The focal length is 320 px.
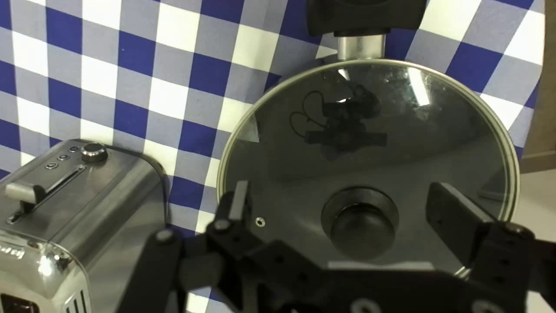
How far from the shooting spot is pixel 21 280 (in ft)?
0.877

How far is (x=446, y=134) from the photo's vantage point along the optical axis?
9.66 inches

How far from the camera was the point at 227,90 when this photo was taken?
0.362m

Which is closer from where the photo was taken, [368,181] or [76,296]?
[368,181]

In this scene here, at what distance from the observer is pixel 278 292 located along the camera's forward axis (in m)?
0.084

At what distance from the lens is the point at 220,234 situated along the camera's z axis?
0.110 metres

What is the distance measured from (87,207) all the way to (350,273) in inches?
12.03

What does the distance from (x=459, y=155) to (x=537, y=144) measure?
3.691 ft

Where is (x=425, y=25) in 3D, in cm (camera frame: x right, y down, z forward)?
(14.1, -12.8, 31.0)

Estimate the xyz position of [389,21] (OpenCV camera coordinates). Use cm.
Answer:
(7.4, -9.2, 21.5)

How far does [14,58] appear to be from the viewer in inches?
15.08

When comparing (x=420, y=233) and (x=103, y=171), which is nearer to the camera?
(x=420, y=233)

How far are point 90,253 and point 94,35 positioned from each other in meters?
0.237

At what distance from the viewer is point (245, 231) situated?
0.369 feet

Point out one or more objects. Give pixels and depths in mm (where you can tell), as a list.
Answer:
- round glass lid (373, 156)
- black knob (362, 232): 227 mm

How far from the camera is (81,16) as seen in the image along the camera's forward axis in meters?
0.352

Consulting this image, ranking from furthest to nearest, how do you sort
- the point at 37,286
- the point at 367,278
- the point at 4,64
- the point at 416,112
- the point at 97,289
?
1. the point at 4,64
2. the point at 97,289
3. the point at 37,286
4. the point at 416,112
5. the point at 367,278

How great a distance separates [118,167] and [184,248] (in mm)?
306
